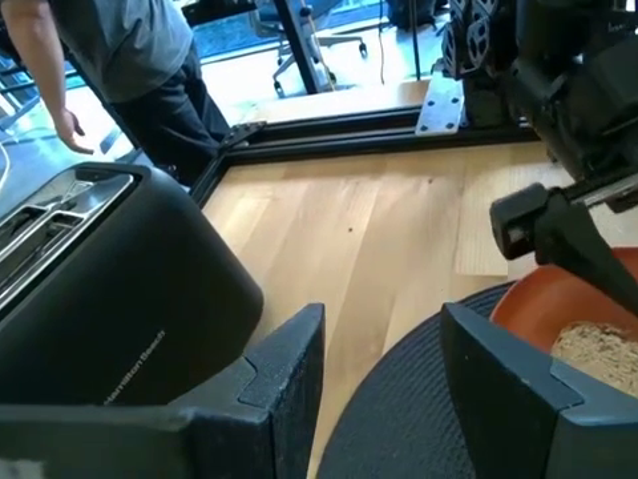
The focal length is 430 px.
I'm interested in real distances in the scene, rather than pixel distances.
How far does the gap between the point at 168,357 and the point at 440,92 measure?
0.442 meters

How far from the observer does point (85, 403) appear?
263mm

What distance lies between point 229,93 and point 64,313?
2.999 m

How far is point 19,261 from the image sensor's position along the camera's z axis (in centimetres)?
26.8

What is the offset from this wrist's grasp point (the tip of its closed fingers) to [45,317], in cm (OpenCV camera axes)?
(-16.6, 2.3, 13.4)

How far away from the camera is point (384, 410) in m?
0.307

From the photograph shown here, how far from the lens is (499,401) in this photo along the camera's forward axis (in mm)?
72

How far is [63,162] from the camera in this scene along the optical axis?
123.06 inches

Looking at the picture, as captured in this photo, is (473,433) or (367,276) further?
(367,276)

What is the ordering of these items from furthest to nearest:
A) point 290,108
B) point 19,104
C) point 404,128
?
1. point 19,104
2. point 290,108
3. point 404,128

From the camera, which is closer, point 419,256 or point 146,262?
point 146,262

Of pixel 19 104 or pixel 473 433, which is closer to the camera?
pixel 473 433

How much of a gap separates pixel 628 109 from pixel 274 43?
3.316 metres

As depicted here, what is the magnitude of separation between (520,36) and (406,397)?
0.852 ft

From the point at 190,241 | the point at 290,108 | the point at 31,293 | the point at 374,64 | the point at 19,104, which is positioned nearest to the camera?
the point at 31,293

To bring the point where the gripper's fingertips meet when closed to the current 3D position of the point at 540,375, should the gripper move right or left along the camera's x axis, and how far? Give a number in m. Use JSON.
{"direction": "right", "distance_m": 0.019}

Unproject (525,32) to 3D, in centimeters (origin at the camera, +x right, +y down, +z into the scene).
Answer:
(13.2, -13.2, 26.6)

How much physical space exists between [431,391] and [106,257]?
235mm

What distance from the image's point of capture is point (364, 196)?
0.486 metres

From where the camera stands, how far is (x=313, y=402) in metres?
0.087

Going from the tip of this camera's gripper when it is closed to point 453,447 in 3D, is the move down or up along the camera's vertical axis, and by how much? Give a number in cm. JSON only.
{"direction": "down", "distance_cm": 11.6}

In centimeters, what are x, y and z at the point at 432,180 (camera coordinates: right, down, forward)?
(12.5, -6.5, 46.6)

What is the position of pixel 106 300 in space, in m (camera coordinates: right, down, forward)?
(-0.129, 0.037, 0.268)

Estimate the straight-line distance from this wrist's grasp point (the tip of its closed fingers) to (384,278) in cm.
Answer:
29.0

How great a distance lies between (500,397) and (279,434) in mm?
38

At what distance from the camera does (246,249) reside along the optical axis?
49.1 cm

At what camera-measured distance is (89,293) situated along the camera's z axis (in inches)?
10.22
